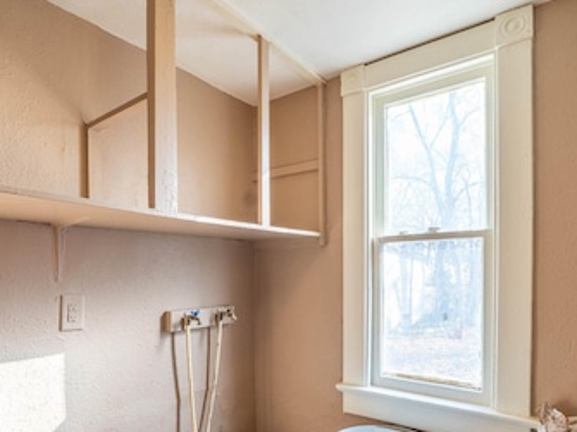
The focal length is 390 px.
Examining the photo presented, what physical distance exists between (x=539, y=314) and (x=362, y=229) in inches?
29.3

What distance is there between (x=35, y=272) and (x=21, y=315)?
0.15m

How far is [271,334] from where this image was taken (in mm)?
2064

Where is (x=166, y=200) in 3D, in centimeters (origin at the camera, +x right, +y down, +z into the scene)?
(-37, -4, 115)

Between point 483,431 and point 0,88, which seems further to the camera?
point 483,431

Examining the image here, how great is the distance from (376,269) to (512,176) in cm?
63

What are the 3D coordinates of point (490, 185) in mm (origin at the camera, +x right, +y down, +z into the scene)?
(766, -97, 1660)

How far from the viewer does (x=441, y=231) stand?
173 cm

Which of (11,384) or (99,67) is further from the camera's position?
(99,67)

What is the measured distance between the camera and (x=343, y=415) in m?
1.79

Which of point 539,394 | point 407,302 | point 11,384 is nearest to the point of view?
point 11,384

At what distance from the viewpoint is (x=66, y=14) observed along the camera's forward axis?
1.45 meters

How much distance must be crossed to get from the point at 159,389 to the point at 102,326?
0.39 metres

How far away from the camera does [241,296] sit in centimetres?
203

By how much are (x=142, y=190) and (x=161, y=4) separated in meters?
0.67

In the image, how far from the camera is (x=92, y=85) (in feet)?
4.91

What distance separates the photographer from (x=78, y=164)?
55.0 inches

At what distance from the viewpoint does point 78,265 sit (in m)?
1.33

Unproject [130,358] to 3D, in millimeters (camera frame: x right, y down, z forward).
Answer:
(-647, 582, 1449)

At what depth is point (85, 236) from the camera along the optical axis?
53.7 inches

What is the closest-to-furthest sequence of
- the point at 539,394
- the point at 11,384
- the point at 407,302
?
the point at 11,384 → the point at 539,394 → the point at 407,302

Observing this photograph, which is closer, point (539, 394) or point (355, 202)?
point (539, 394)

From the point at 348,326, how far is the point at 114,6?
1597 millimetres
